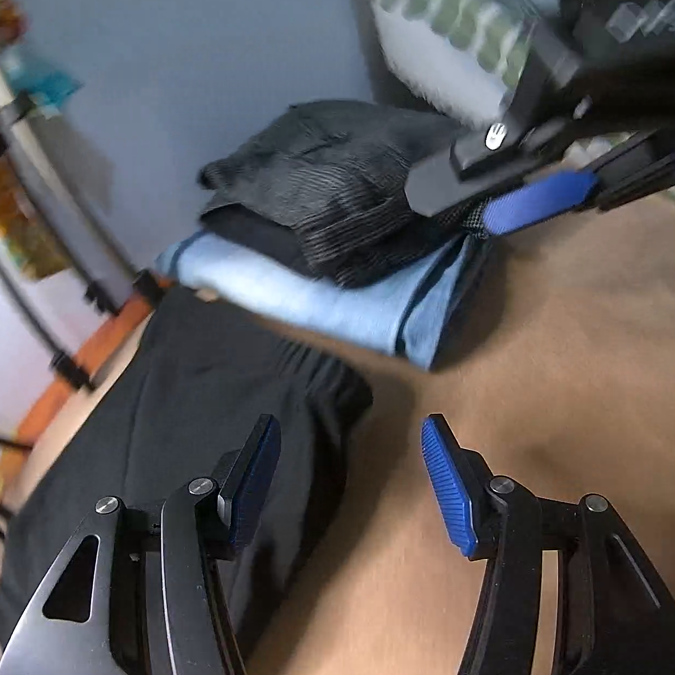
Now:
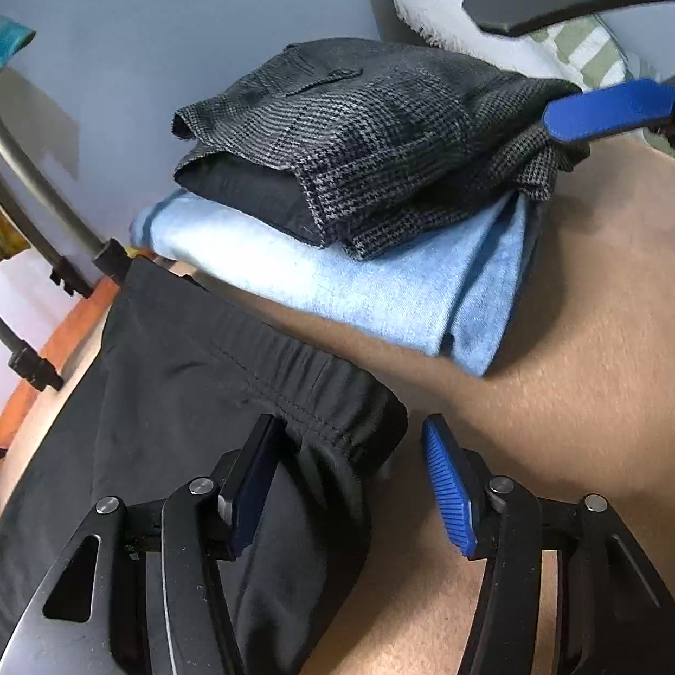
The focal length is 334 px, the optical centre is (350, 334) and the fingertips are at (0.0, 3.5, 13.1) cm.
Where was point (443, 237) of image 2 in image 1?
[401, 271]
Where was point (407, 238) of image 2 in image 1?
[375, 273]
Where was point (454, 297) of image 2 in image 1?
[404, 312]
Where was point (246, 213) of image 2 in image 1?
[259, 252]
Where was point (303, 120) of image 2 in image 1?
[300, 187]
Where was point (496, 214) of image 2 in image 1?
[444, 252]
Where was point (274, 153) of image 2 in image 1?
[280, 212]
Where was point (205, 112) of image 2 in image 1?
[226, 169]
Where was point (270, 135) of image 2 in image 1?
[277, 197]
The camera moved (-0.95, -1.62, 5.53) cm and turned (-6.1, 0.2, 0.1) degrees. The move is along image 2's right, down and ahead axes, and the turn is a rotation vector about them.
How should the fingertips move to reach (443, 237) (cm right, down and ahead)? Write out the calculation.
In image 1: (401, 271)
Lens distortion: too large to triangulate
Depth: about 13.0 cm
Right of the camera: about 3.8 cm
Down from the camera: about -4.0 cm
Offset = (right, down, depth) - fingertips = (3.8, -4.0, 13.0) - (0.0, 3.5, 13.1) = (3.8, -7.5, -0.1) cm
Between the fingers? no
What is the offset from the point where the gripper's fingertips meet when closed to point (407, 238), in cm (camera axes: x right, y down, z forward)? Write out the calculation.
In image 1: (375, 273)
Lens distortion: small
Corrected for the turn = (375, 273) rotated by (6.1, -0.2, -0.1) degrees = (374, 235)
Disparity in x = 374 - 407 = -33 px
Pixels from centre = 374 - 350 = 24 px
Depth = (focal length * move right - pixels from centre * move ahead) / disparity = (334 * (-0.95) - 24 * 5.53) / (-33) = (-317.3 - 132.72) / (-33) = -450.02 / (-33) = 13.6 cm
Right of the camera: about 2.4 cm
Down from the camera: about -4.1 cm
Offset = (right, down, depth) - fingertips = (2.4, -4.1, 13.6) - (0.0, 3.5, 13.1) = (2.4, -7.6, 0.5) cm
Between the fingers? no
